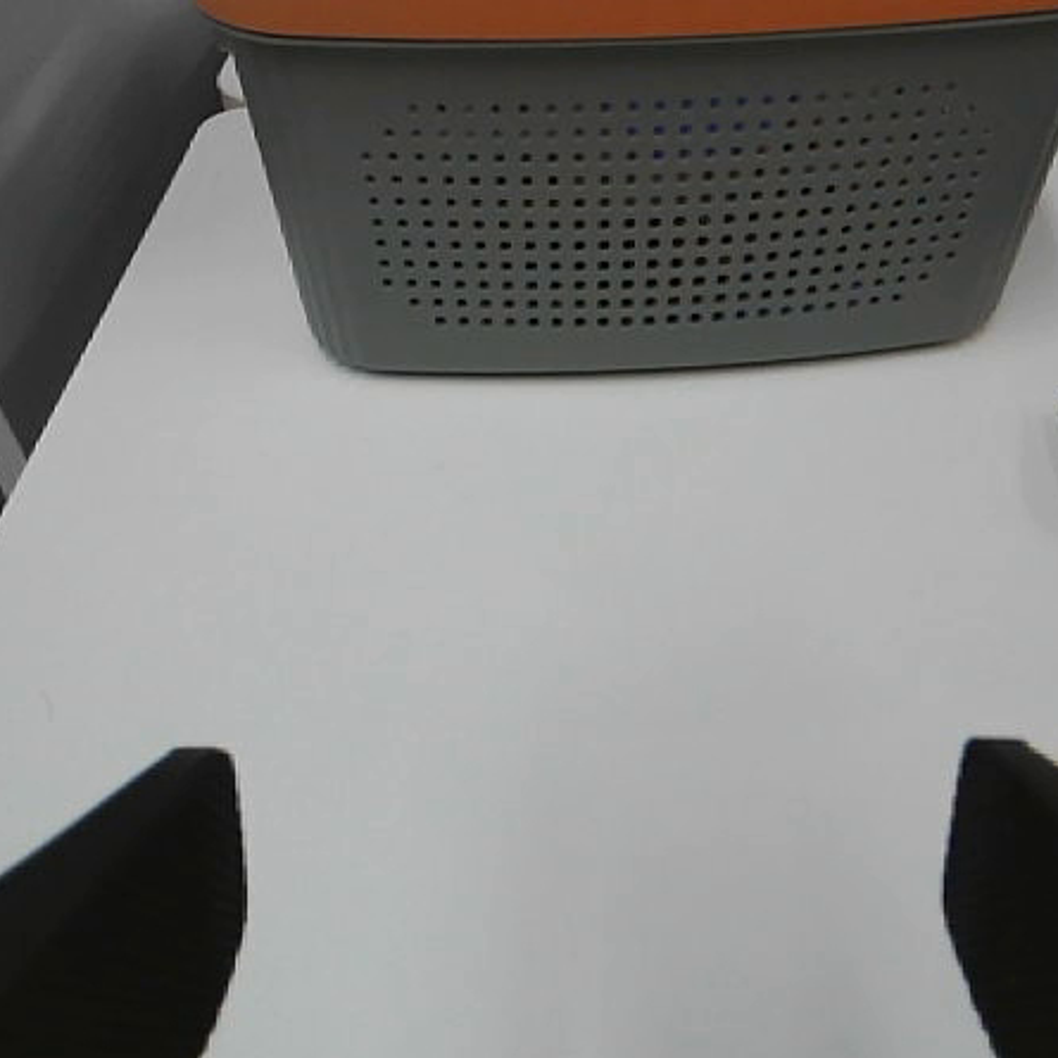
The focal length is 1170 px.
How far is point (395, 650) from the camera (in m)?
0.446
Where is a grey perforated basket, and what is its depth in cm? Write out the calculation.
Location: (721, 200)
Opposite edges: (276, 206), (1039, 184)
Size in pixels = sqrt((1039 - 276)**2 + (206 - 184)**2) = 763 px
Real size ~ 31.9 cm
Distance from the camera = focal length * real size / size in pixels = 1170 * 31.9 / 763 = 48.9 cm
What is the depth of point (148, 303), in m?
0.590
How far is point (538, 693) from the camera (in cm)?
43.3
